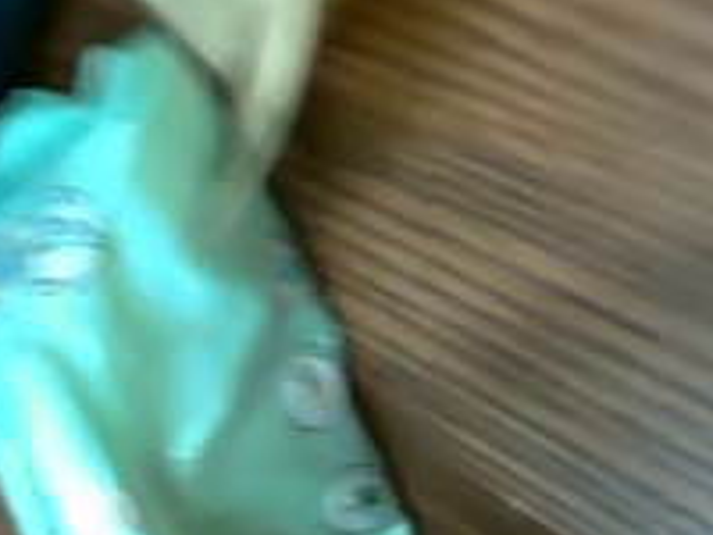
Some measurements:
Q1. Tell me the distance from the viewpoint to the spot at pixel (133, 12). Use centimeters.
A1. 19.2 centimeters

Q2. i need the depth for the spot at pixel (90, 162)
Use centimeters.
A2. 15.1 centimeters

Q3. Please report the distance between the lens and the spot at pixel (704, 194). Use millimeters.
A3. 140 millimeters

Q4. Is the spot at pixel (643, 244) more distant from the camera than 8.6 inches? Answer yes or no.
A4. no

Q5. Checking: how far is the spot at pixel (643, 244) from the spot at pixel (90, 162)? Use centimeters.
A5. 7.0 centimeters

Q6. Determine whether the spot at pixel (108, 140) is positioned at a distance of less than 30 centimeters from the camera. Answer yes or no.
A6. yes

